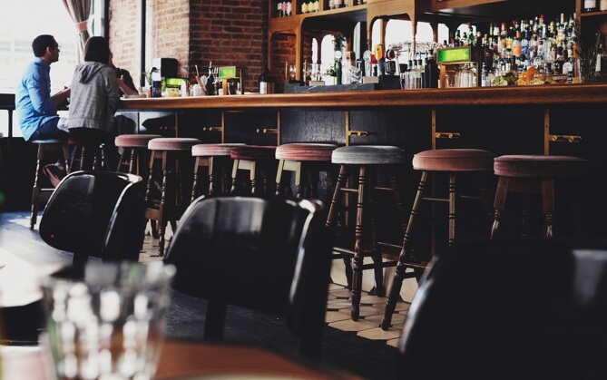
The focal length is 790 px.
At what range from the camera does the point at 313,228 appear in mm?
1440

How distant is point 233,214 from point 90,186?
661mm

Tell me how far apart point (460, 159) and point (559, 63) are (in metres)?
2.68

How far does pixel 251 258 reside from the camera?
5.12 ft

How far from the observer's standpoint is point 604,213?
3641mm

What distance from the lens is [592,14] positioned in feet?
18.9

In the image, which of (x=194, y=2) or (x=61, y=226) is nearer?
(x=61, y=226)

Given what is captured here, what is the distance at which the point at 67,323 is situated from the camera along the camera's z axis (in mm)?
631

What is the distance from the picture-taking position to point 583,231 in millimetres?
3668

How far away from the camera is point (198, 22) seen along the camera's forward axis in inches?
334

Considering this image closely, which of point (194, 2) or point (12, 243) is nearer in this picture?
point (12, 243)

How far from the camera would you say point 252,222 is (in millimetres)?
1582

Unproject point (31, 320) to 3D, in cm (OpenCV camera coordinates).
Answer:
(-52, 25, 151)

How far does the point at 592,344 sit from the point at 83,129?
5.96m

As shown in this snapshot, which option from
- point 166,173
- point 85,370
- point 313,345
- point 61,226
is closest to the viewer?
point 85,370

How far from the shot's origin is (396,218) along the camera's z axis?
4516 millimetres

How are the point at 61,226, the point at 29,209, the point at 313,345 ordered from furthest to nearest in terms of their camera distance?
1. the point at 29,209
2. the point at 61,226
3. the point at 313,345

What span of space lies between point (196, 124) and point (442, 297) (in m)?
5.34

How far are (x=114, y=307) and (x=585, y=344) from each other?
68cm

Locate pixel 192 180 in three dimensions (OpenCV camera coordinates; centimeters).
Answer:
(-89, -7, 636)

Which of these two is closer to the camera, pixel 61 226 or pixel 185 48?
pixel 61 226

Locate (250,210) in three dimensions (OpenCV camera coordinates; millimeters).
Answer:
(-106, 42, 1587)

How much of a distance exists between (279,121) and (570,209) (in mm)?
2164
